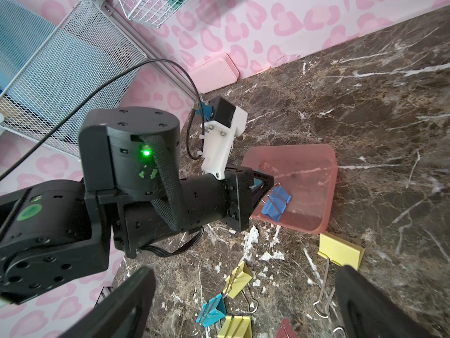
Q1. Compute the lateral displacement of the blue binder clip seen at (275, 206) from the center of the fingertips. Roughly is fine.
A1. 0.06 metres to the right.

Q2. How far ahead of the fingertips is the blue binder clip seen at (275, 206), measured along the gripper's pointing direction? Roughly is fine.
A2. About 0.20 metres.

Q3. How far are the gripper fingertips from the yellow clip seen at (238, 325)? Roughly is fine.
A3. About 0.26 metres.

